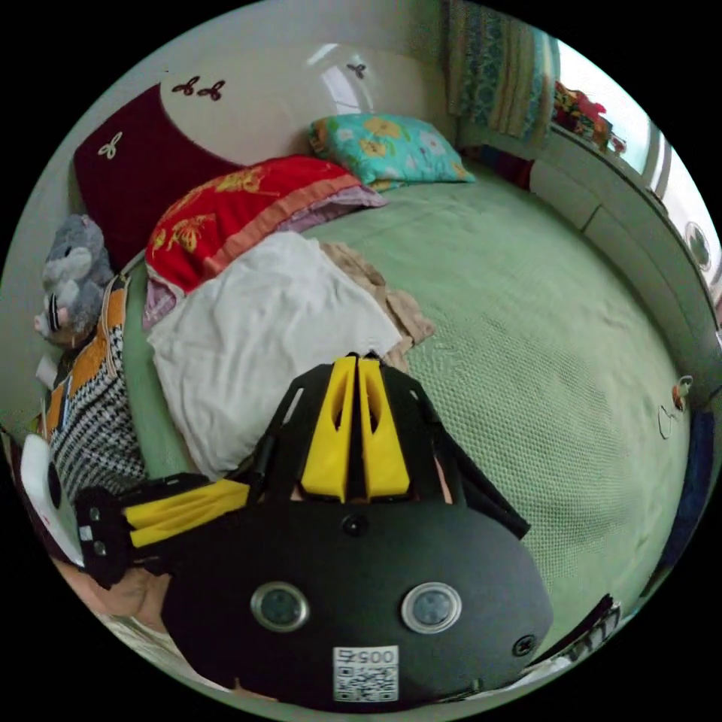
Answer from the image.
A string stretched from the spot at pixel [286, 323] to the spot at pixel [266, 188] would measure 40.8 cm.
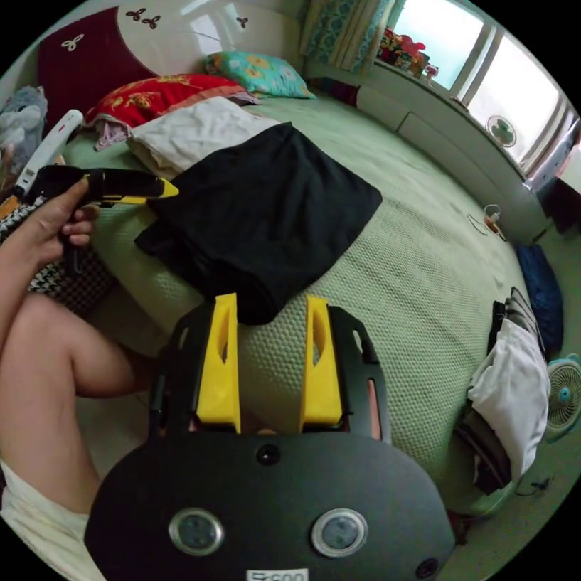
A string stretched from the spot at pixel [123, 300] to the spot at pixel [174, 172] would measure 65.1 cm.
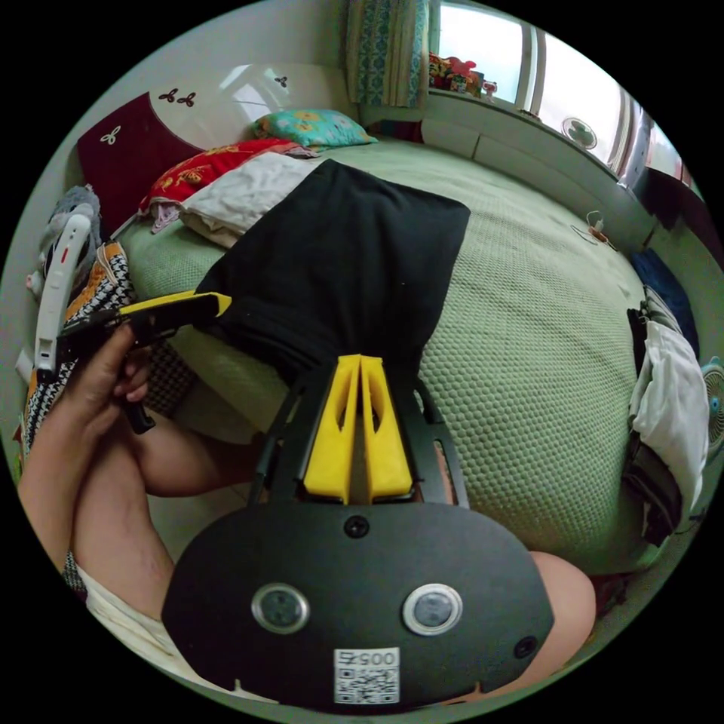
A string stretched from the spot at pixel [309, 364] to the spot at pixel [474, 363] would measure 16.5 cm.
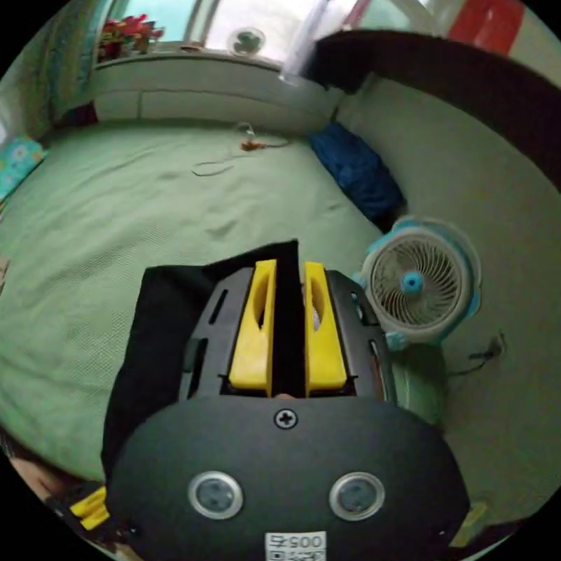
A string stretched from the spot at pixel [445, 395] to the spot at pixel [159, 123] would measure 200.1 cm.
